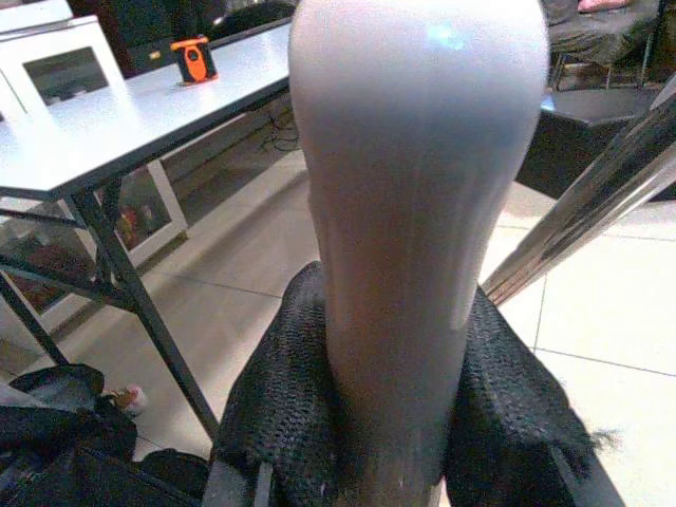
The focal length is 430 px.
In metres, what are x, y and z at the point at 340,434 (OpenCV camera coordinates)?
(0.000, 0.026, 0.063)

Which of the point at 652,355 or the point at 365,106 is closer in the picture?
the point at 365,106

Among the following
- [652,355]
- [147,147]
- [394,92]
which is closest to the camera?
[394,92]

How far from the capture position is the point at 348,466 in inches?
2.62

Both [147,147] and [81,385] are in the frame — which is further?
[81,385]

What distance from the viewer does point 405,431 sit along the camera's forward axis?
0.061m

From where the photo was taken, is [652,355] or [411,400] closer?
[411,400]

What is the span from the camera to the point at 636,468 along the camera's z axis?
2.345 feet

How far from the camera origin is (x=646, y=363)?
2.829ft

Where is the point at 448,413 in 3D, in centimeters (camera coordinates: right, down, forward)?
(1.5, 2.2, 6.0)

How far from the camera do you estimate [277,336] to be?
0.073 m

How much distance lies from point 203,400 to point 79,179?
0.448 m

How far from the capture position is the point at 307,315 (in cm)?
6.7

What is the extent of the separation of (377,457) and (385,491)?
11 mm

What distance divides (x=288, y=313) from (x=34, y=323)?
1.252m

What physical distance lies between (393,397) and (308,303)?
0.019 metres

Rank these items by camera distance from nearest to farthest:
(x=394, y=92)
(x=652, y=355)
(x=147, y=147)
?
1. (x=394, y=92)
2. (x=147, y=147)
3. (x=652, y=355)

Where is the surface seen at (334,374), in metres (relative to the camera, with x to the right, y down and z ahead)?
(-0.001, 0.017, 0.061)

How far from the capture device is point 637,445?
29.30 inches

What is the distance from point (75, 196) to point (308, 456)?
1.874 ft

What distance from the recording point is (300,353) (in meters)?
0.064

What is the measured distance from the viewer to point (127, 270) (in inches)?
23.91

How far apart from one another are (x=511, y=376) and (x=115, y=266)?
2.070 ft
